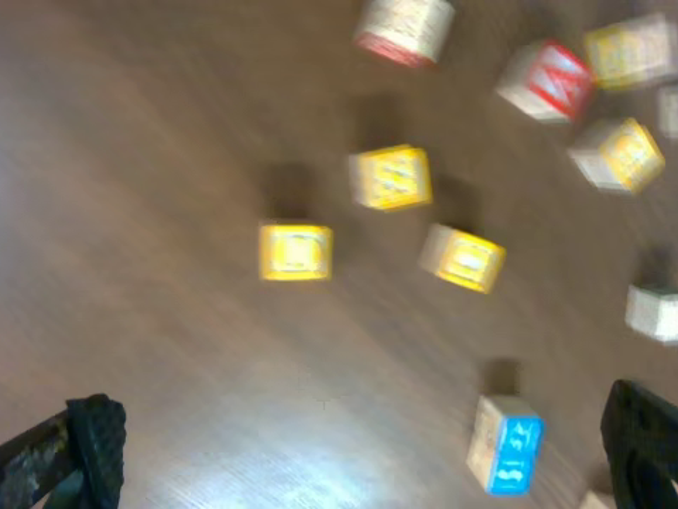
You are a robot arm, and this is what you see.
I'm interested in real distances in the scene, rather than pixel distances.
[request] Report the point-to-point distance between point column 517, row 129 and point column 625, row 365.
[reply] 21.0 cm
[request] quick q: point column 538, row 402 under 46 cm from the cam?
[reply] yes
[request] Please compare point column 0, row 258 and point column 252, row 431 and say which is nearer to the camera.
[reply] point column 0, row 258
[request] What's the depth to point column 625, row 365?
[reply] 35.5 cm
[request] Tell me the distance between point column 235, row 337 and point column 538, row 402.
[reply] 23.4 cm
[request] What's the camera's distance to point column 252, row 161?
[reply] 26.8 cm
